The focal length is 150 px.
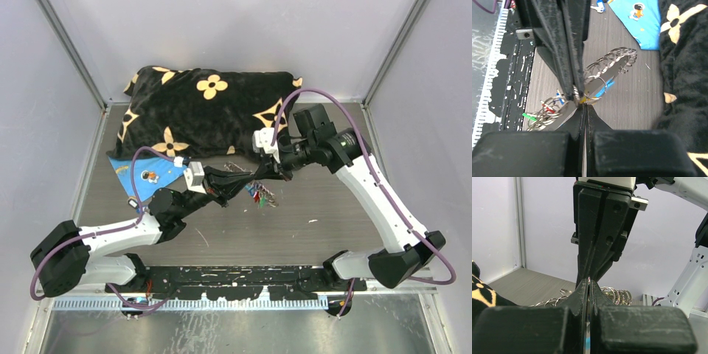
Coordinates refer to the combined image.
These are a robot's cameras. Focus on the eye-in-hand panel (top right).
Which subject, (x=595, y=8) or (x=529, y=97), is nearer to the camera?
(x=529, y=97)

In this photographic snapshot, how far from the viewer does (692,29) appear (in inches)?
14.80

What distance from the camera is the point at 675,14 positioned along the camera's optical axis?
1.419ft

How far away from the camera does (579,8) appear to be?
0.109m

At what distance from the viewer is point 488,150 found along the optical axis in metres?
0.032

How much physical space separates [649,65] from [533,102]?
0.393 meters

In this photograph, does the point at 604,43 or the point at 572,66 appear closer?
the point at 572,66

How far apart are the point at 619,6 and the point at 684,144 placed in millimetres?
472

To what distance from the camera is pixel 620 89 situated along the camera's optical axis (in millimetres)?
463

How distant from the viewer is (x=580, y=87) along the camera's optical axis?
11.5 centimetres

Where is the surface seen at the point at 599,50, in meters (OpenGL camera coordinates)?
(0.038, 0.131, -0.480)

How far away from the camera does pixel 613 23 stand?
50.3 cm

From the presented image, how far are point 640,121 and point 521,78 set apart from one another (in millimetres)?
390

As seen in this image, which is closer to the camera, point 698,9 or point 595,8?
point 698,9

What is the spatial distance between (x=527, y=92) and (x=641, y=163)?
17.71 inches

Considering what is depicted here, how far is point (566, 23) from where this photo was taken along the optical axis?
110mm

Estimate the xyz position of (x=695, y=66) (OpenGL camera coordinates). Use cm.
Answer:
(27.0, 5.9, -36.0)
